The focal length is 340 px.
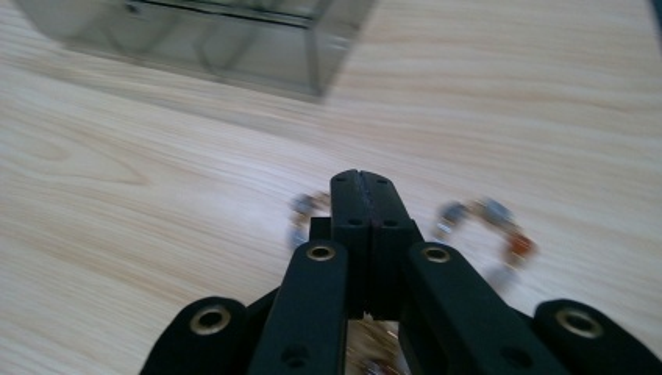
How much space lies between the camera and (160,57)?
0.194 m

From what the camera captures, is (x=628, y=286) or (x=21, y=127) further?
(x=21, y=127)

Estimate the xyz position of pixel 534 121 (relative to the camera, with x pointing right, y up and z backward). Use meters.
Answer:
(0.097, 0.032, -0.159)

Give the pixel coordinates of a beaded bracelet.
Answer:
(483, 224)

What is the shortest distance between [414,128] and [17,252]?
17.7 centimetres

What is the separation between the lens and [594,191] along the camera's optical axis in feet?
0.451

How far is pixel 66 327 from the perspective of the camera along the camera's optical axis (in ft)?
0.390

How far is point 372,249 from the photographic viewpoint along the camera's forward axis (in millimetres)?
80

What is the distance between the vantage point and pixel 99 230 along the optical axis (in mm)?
139

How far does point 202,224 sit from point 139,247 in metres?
0.026

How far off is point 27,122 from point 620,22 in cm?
33.5

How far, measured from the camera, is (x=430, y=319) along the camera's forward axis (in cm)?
6.1

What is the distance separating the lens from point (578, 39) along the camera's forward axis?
0.190 metres

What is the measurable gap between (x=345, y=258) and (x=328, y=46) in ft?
0.416

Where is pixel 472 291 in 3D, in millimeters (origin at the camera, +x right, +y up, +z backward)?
(26, -19, -62)

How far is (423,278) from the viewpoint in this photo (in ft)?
0.217

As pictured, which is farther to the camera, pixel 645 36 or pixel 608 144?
pixel 645 36

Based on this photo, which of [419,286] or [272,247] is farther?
[272,247]
